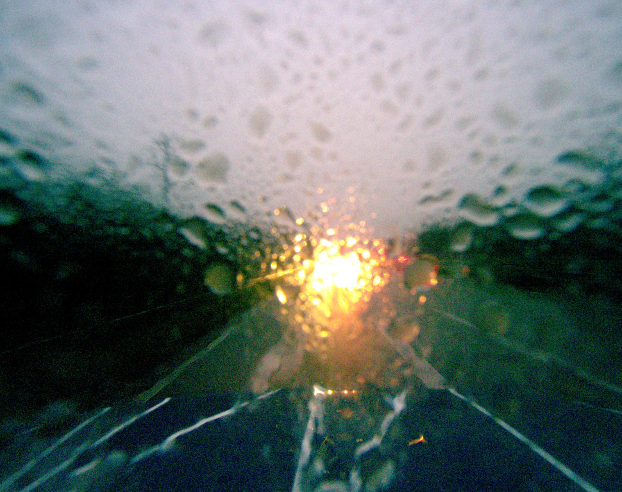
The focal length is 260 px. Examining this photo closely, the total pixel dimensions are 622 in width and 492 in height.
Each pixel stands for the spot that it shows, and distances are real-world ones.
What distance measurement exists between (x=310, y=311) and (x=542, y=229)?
49.7 metres

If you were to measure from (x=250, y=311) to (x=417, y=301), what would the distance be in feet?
19.8

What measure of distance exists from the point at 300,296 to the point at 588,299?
1039cm

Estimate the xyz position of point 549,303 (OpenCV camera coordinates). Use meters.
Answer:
(7.44, 1.78, 7.60)

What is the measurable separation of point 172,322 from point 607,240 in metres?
45.4

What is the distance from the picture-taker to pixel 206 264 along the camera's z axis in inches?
889

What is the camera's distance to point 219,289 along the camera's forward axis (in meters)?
22.5

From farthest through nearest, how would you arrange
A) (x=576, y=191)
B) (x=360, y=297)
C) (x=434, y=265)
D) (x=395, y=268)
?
(x=576, y=191) > (x=395, y=268) > (x=434, y=265) > (x=360, y=297)

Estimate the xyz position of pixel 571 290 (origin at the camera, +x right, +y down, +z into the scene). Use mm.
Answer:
(9929, 1702, 9310)

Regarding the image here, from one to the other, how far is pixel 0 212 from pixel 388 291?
15.1m

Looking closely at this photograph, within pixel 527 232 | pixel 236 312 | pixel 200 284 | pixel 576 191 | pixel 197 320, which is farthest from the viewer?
pixel 576 191

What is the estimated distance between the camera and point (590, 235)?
3328 cm

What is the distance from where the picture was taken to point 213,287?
22.4 m

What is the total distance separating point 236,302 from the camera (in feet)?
32.9

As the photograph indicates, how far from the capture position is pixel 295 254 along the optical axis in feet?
197

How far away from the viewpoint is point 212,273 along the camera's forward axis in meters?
20.8

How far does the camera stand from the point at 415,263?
92.5ft

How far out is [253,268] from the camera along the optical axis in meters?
42.2

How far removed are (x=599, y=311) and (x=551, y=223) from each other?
4874 cm

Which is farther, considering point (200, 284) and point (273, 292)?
point (200, 284)

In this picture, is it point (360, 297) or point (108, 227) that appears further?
point (108, 227)

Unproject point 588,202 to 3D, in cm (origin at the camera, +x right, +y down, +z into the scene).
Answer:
(4749, -734, 4249)

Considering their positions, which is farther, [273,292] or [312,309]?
[273,292]
